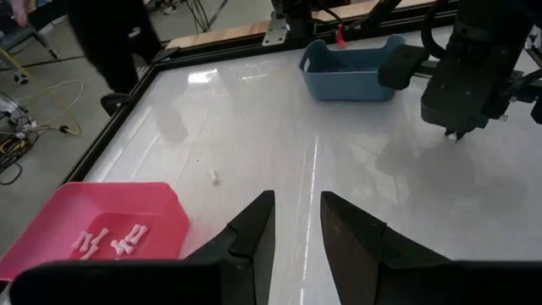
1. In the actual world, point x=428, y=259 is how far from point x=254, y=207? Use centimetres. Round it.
Roughly 5 centimetres
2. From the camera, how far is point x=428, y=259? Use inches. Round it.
Roughly 2 inches
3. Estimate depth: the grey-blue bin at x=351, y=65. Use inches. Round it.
Roughly 19 inches
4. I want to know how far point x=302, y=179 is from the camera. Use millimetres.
Roughly 362 millimetres
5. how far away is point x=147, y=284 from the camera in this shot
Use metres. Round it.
Roughly 0.04 metres
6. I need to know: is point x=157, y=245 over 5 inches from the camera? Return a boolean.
True
